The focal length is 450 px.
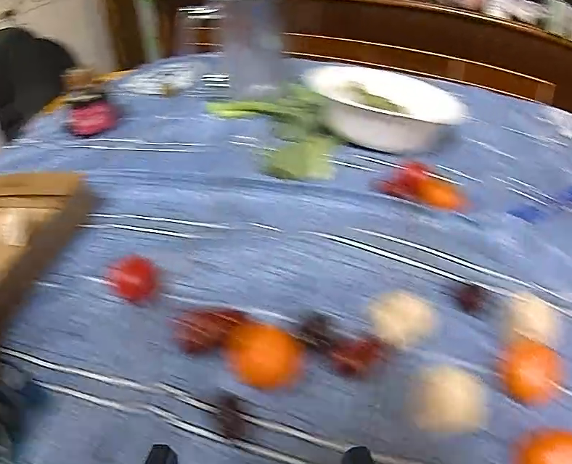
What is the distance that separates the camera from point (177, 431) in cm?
20.4

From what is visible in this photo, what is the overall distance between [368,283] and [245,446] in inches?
5.33

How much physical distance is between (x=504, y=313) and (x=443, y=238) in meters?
0.075

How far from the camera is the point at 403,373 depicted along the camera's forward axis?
23.1 cm

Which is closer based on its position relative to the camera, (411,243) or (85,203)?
(411,243)

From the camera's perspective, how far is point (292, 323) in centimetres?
25.7

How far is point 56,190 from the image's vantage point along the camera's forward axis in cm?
36.2

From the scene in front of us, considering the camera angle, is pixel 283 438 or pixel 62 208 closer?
pixel 283 438

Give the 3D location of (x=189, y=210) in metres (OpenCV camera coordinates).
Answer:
(-0.077, -0.019, 0.359)

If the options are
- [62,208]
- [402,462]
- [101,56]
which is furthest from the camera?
[101,56]

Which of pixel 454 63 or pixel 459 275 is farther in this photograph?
pixel 454 63

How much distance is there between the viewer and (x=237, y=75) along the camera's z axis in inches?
19.82

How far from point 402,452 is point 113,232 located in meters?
0.271

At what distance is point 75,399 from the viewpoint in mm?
219

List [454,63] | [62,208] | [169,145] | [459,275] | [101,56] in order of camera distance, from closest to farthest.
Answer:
[459,275], [62,208], [169,145], [454,63], [101,56]

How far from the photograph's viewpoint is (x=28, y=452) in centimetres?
19.0

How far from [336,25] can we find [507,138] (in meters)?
0.633

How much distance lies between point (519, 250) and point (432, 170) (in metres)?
0.123

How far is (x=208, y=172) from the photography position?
40.2 cm

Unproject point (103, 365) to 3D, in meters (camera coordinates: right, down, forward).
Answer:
(-0.108, 0.076, 0.238)

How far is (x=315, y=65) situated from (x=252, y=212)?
15.81 inches

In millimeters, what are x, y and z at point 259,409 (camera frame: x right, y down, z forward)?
(-13, 90, 214)

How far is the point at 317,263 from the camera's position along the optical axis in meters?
0.299
